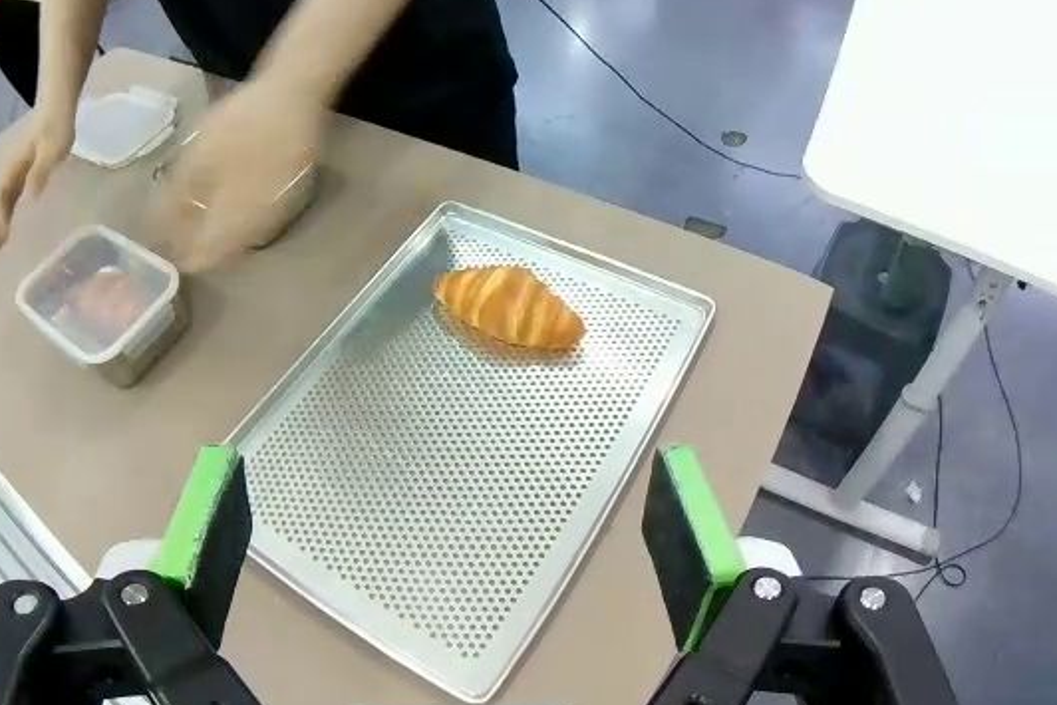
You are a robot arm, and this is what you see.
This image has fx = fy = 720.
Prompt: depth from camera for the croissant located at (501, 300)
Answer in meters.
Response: 0.620

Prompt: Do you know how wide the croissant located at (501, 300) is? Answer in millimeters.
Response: 65

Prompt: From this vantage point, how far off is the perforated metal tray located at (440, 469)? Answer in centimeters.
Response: 56.8

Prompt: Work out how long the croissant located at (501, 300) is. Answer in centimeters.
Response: 13.7

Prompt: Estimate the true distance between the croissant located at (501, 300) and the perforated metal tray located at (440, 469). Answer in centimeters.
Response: 15.3

